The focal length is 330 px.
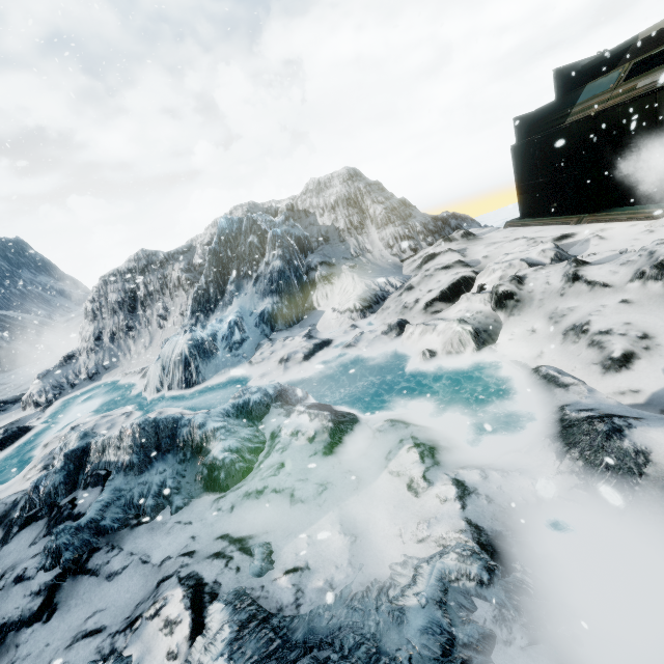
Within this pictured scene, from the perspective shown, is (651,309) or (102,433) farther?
(102,433)

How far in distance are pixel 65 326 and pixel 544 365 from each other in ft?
174

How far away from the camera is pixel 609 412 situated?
4211 mm

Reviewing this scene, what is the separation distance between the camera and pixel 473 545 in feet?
10.7

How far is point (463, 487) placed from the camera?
12.9 feet

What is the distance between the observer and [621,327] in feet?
16.8

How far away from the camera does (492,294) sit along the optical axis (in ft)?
24.9

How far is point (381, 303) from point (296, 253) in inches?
213

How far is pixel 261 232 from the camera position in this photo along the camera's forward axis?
16.4 metres

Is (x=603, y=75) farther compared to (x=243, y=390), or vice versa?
(x=603, y=75)

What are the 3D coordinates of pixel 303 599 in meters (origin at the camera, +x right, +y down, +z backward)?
(-0.29, 2.68, -3.33)

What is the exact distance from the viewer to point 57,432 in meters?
11.0

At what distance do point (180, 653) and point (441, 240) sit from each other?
14940mm

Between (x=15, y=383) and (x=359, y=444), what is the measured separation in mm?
27078

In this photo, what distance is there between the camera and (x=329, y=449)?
17.6 ft

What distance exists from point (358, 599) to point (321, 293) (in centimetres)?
1155

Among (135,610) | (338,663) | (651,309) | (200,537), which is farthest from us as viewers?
(651,309)

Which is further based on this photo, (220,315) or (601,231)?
(220,315)

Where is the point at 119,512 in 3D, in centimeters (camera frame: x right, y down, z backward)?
(-329, 279, -515)

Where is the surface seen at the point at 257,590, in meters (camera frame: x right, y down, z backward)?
(-0.78, 2.73, -3.51)

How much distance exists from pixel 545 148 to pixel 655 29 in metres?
3.94

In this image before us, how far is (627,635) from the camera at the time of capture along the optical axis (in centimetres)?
264

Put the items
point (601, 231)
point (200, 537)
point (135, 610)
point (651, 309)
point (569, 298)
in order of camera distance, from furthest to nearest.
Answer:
point (601, 231), point (569, 298), point (651, 309), point (200, 537), point (135, 610)
